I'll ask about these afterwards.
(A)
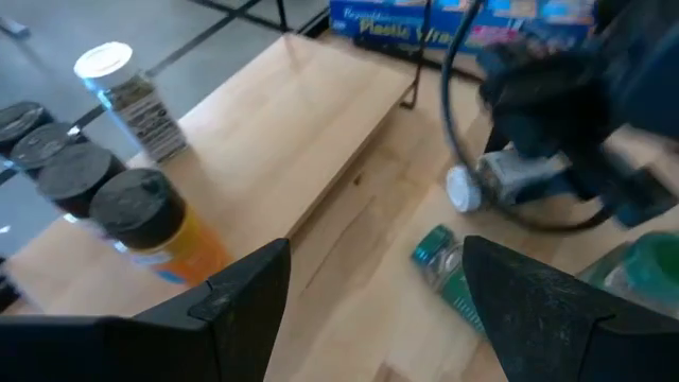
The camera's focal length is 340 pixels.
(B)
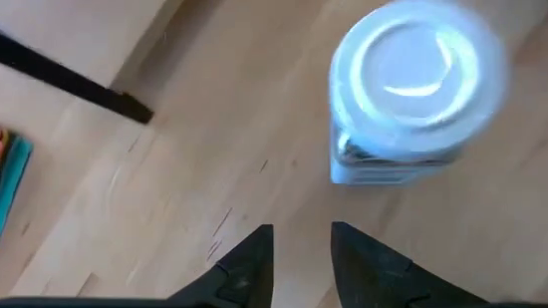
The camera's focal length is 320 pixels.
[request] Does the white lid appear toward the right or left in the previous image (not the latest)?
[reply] right
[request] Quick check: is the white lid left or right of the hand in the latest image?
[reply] right
